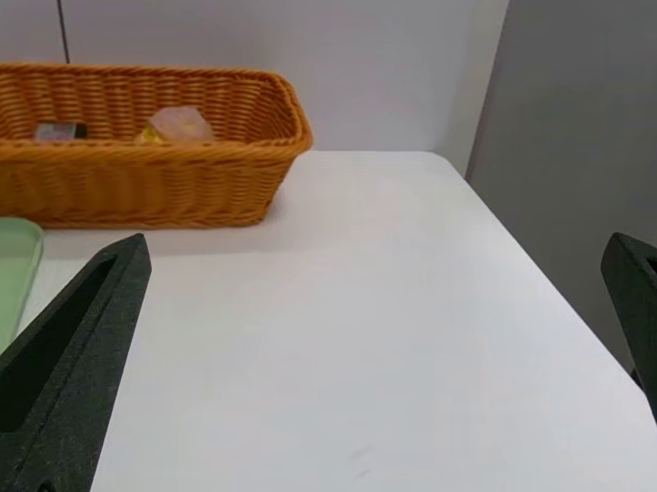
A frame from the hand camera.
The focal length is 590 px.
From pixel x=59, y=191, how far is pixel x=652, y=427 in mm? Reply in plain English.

The estimated distance from pixel x=652, y=427 to pixel x=59, y=191 is 435 millimeters.

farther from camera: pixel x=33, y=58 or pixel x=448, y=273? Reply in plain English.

Between pixel x=448, y=273 and pixel x=33, y=58, the one that lies farther from the camera is pixel x=33, y=58.

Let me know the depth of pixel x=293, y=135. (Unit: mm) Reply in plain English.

Seen from the camera, pixel x=293, y=135 lies at a depth of 474 millimeters.

